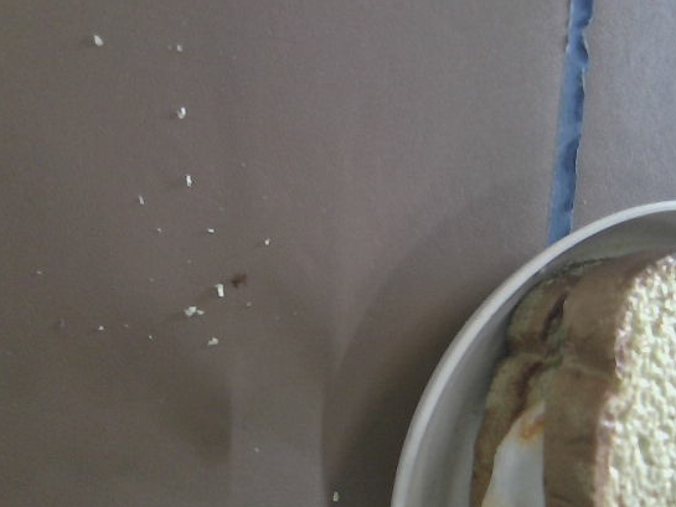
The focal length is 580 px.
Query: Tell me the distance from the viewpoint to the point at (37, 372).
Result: 159 mm.
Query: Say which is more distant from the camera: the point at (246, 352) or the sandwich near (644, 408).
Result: The point at (246, 352).
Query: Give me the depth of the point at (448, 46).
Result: 182 mm.
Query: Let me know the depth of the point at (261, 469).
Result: 178 mm.
